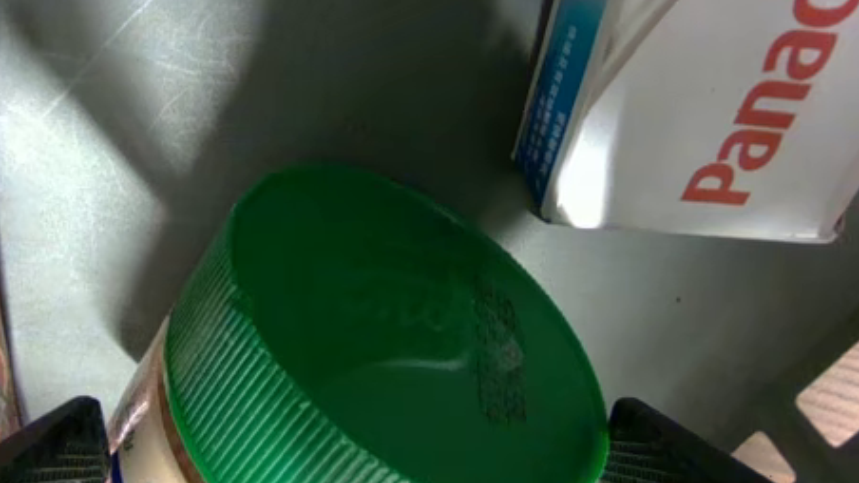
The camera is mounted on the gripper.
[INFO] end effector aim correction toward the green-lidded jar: Right 0.4 cm, then up 2.1 cm
